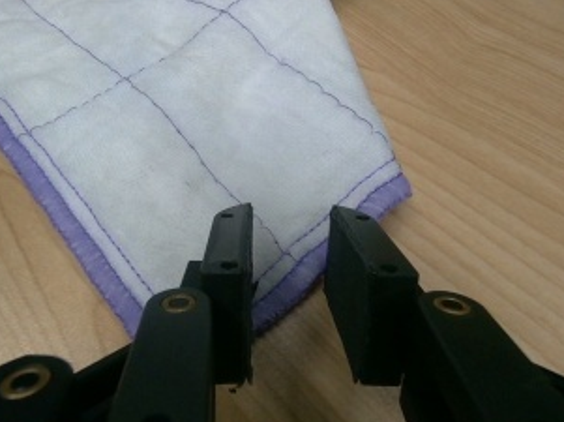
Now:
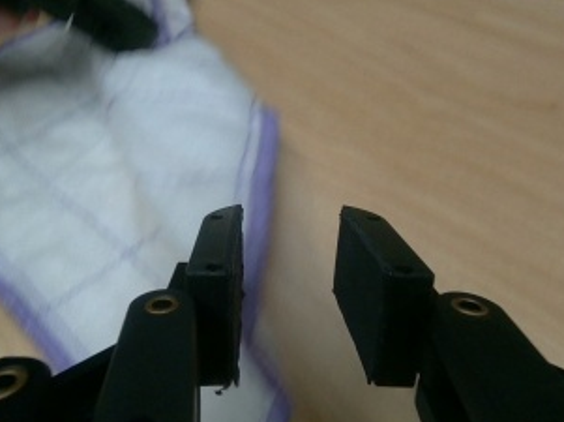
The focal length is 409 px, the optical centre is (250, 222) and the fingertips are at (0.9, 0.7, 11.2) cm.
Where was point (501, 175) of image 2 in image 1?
out of view
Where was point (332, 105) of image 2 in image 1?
[365, 25]
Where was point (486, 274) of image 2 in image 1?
[537, 229]
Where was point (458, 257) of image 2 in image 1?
[507, 209]
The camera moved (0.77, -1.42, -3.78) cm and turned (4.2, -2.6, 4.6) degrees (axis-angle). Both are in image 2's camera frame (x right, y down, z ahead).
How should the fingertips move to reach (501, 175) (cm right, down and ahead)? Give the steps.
Same point in image 1: out of view, so can't triangulate
Depth ≈ 18.4 cm
Right of the camera = (x - centre x) × depth / focal length = (501 - 250) × 18.4 / 409 = 11.3 cm
Down from the camera = (y - centre y) × depth / focal length = (175 - 222) × 18.4 / 409 = -2.1 cm
Offset = (right, down, depth) - fingertips = (11.3, -2.1, 18.4) - (0.9, 0.7, 11.2) = (10.4, -2.8, 7.2) cm
Between the fingers? no
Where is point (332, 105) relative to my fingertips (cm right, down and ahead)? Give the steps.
Same point in image 1: (365, 25)
Lens distortion: small
Corrected for the turn = (365, 25) rotated by (-4.2, 2.6, -4.6) degrees = (366, 49)
Shift in y = 49 - 105 = -56 px
Pixels from centre = 49 - 222 = -173 px
Depth = (focal length × move down - pixels from centre × move ahead) / shift = (409 × (-1.42) - (-173) × (-3.78)) / (-56) = (-580.78 - 653.94) / (-56) = -1234.72 / (-56) = 22.0 cm
Right of the camera = (x - centre x) × depth / focal length = (332 - 250) × 22.0 / 409 = 4.4 cm
Down from the camera = (y - centre y) × depth / focal length = (105 - 222) × 22.0 / 409 = -6.3 cm
Offset = (right, down, depth) - fingertips = (4.4, -6.3, 22.0) - (0.9, 0.7, 11.2) = (3.5, -7.0, 10.8) cm
Between the fingers? no
